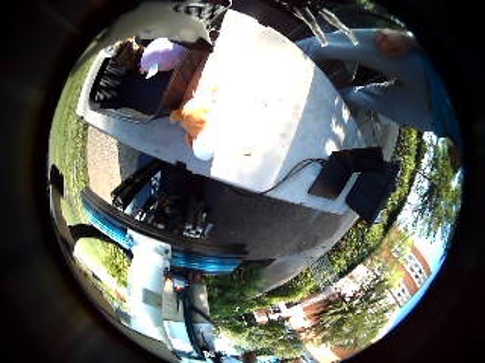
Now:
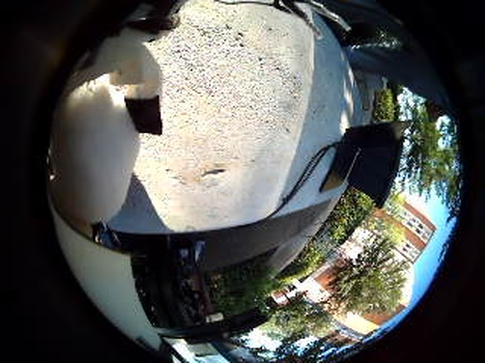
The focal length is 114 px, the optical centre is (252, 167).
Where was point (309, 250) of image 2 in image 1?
[306, 275]
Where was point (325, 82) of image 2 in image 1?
[310, 122]
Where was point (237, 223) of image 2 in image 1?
[250, 186]
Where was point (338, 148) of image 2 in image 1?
[324, 164]
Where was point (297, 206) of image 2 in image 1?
[290, 197]
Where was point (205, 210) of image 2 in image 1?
[238, 171]
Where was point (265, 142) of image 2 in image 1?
[270, 148]
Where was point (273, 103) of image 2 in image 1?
[276, 132]
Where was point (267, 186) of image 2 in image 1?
[269, 170]
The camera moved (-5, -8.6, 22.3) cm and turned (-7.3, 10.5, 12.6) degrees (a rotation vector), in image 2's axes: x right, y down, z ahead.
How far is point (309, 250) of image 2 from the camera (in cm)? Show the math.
Same point in image 1: (306, 275)
Lens distortion: too large to triangulate
Depth by eye ≈ 357.5 cm
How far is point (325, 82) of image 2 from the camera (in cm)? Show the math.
Same point in image 1: (310, 122)
Lens distortion: too large to triangulate
Depth by eye ≈ 18.0 cm
